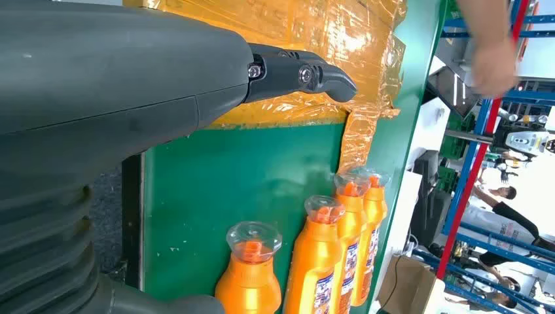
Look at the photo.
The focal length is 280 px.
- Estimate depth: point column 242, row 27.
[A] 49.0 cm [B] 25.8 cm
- B
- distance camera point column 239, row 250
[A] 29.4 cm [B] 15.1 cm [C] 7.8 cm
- A
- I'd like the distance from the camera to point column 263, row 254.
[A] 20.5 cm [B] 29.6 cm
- B
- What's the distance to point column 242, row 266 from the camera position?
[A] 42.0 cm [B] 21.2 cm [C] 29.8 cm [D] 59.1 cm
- C
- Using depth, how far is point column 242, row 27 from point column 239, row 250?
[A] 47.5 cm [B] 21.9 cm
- B
